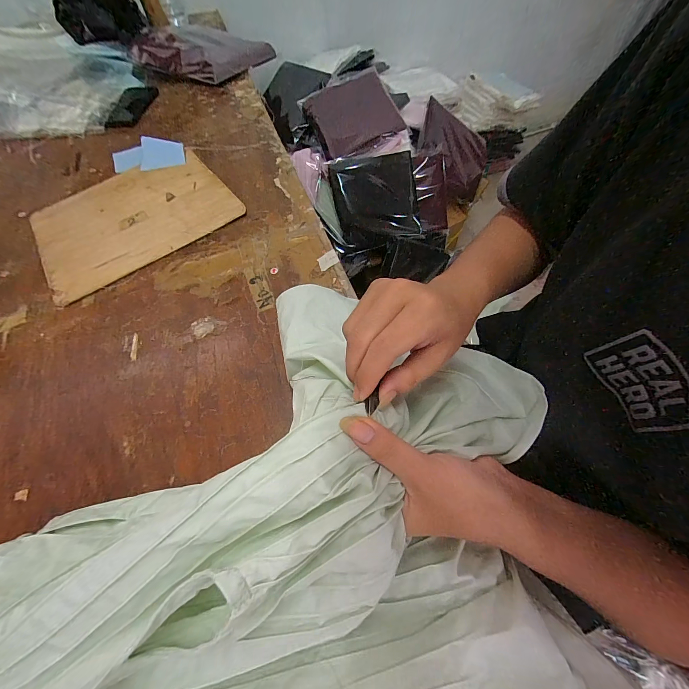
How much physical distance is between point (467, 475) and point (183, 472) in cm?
25.1

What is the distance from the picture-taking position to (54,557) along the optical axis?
0.705 feet

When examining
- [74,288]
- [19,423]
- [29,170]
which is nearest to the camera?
[19,423]

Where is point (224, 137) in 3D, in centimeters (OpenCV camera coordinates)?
(-23.1, -39.9, 56.8)

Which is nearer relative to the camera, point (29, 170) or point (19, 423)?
point (19, 423)

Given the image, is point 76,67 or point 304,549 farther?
point 76,67

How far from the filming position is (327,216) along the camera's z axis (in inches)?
38.54

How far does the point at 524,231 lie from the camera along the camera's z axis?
1.021ft

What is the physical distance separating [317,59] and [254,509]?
1.509 m

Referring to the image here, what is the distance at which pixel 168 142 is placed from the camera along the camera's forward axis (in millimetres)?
541

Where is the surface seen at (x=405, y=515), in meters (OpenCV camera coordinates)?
(0.039, 0.108, 0.187)

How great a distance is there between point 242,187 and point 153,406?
371 mm

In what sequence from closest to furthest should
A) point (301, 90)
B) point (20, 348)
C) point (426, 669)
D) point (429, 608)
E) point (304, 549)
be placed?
point (304, 549)
point (426, 669)
point (429, 608)
point (20, 348)
point (301, 90)

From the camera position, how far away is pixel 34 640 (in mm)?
160

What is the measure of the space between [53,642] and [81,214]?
0.559 m

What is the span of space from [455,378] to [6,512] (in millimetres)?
437

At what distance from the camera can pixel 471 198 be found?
1098 mm

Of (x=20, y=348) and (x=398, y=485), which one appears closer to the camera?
(x=398, y=485)

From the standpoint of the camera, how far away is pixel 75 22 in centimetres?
72.3

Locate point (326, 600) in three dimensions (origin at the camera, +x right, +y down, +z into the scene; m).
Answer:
(-0.011, 0.151, 0.174)

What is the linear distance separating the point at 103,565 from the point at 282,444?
115 mm

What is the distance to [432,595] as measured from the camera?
0.660 feet

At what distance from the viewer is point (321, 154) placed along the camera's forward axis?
0.988m
